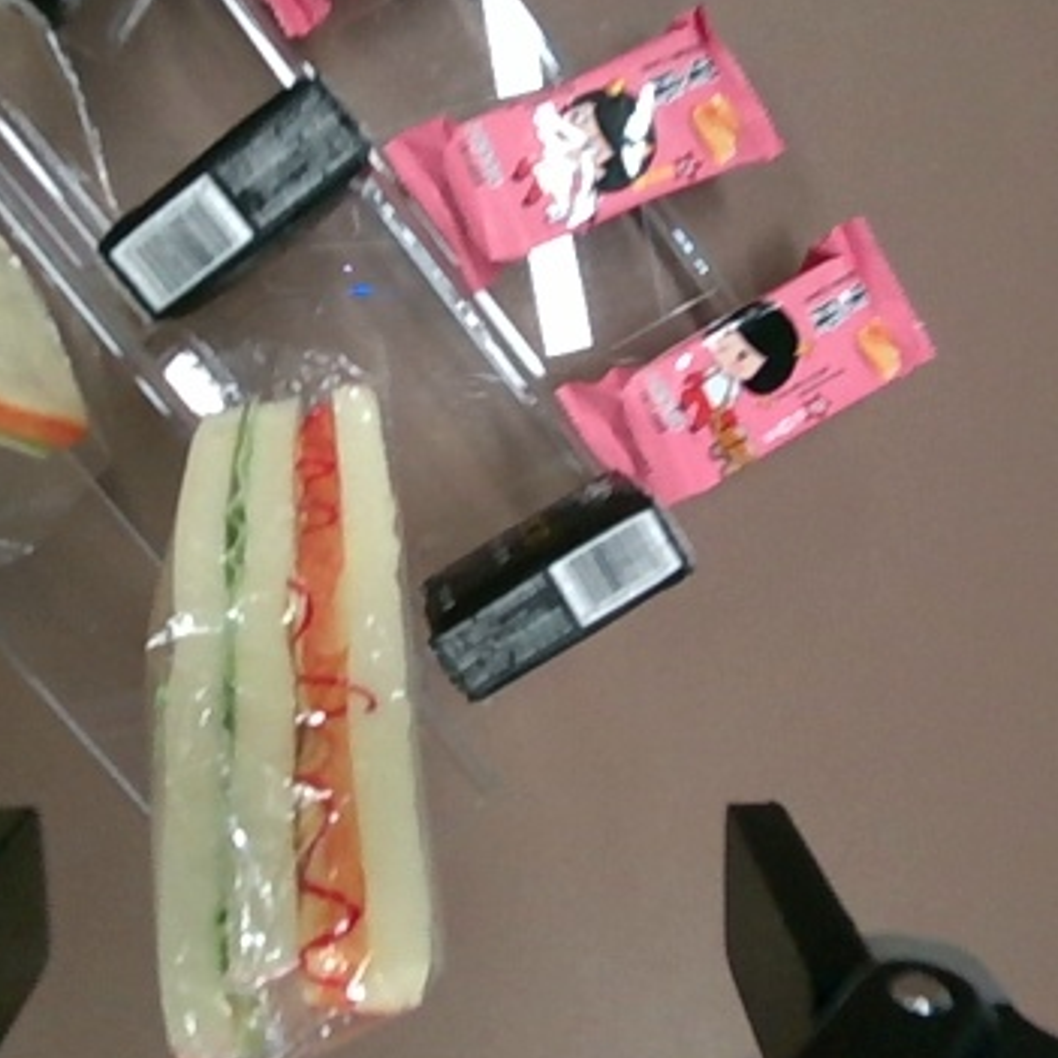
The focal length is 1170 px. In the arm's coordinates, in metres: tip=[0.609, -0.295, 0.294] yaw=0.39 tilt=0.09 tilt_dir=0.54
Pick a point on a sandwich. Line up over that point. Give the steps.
Sandwich: pixel (290, 733)
Going straight down, the gripper lands at: (384, 616)
Error right in the picture ≈ -0.020 m
Error up in the picture ≈ -0.019 m
Picture right, in the arm's axes = (cos(yaw), sin(yaw)) = (cos(0.39), sin(0.39)) = (0.925, 0.380)
Picture up, in the arm's axes = (-sin(yaw), cos(yaw)) = (-0.380, 0.925)
Move = error right × picture right + error up × picture up = -0.020 × (0.925, 0.380) + (-0.019) × (-0.380, 0.925) = (-0.011, -0.025) m
Goal = tip + move = (0.609, -0.295) + (-0.011, -0.025) = (0.598, -0.320) m
Length of the move = √((-0.011)² + (-0.025)²) = 0.027 m
Lined up before the move (within 0.02 m)? 0.027 ≥ 0.02, so no
